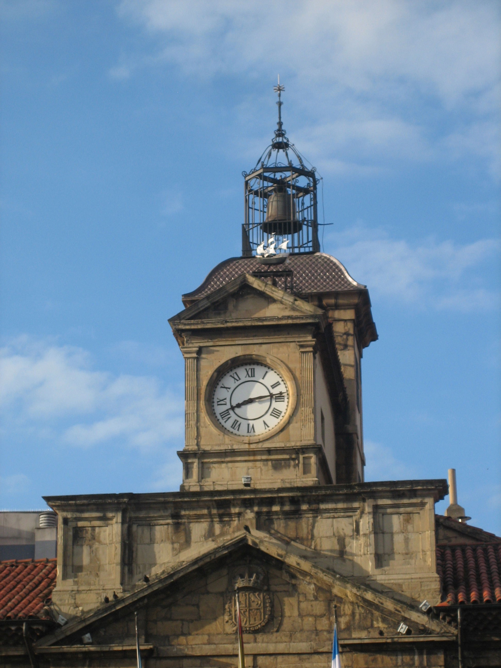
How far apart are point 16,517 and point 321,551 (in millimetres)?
22752

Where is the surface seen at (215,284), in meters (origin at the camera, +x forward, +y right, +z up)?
(42.59, -1.07, 1.51)

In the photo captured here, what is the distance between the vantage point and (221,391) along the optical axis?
34.1 metres

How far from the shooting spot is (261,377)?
1340 inches

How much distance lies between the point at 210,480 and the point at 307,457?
2363 millimetres

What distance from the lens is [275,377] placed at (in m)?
34.0

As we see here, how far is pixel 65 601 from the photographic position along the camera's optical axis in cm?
3131

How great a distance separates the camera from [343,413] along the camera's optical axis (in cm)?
4084

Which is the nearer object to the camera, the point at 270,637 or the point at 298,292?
the point at 270,637

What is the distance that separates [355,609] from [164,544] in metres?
4.59

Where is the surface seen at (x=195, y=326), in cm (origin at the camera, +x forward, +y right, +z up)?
(3431, -134, 19)

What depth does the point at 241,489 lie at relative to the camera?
1246 inches

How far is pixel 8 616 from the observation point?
3088cm

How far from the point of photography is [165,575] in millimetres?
30781

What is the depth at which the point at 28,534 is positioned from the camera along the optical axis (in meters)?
50.9

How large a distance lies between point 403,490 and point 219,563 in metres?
4.41

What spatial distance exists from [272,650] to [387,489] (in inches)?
173

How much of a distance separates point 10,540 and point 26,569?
17152mm

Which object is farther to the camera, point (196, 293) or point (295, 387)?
point (196, 293)

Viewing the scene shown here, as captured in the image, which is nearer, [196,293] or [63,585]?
[63,585]

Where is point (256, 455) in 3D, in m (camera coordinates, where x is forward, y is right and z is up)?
(33.22, 0.13, -2.88)
